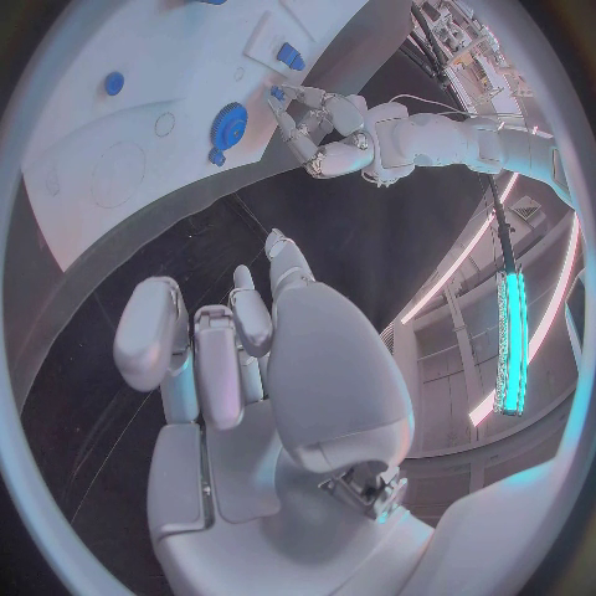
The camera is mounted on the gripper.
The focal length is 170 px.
what depth is the point at (337, 278) at
96.4 cm.
what depth is the point at (263, 173) at
41.3 cm.
what depth is the point at (173, 207) at
20.9 cm.
what depth is the point at (201, 186) at
23.8 cm.
what depth is the point at (180, 263) at
63.0 cm.
